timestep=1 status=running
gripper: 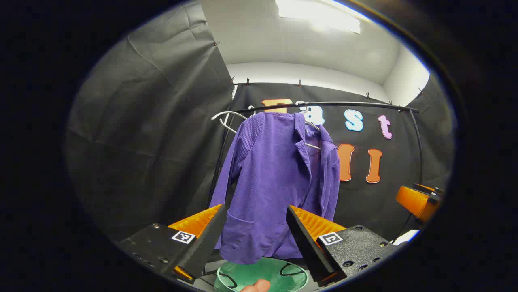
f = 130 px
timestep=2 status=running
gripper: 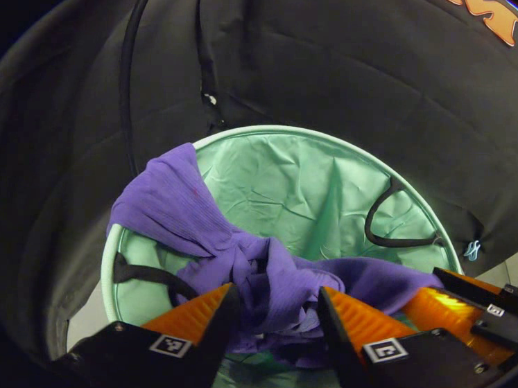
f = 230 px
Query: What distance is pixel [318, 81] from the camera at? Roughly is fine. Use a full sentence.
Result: The camera is separated from pixel [318, 81] by 53 cm.
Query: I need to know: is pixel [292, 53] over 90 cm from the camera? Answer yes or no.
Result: No
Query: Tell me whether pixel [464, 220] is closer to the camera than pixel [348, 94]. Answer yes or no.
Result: No
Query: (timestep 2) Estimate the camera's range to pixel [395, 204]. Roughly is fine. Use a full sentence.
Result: The z-distance from the camera to pixel [395, 204] is 21 cm.
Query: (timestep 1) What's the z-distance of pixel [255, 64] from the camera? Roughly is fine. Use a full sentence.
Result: The z-distance from the camera to pixel [255, 64] is 186 cm.
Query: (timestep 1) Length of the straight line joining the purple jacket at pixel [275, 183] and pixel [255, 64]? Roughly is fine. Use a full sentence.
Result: The estimated distance from pixel [255, 64] to the purple jacket at pixel [275, 183] is 239 cm.
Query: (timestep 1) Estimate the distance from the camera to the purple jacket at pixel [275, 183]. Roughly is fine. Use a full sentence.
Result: The purple jacket at pixel [275, 183] has a depth from the camera of 29 cm.
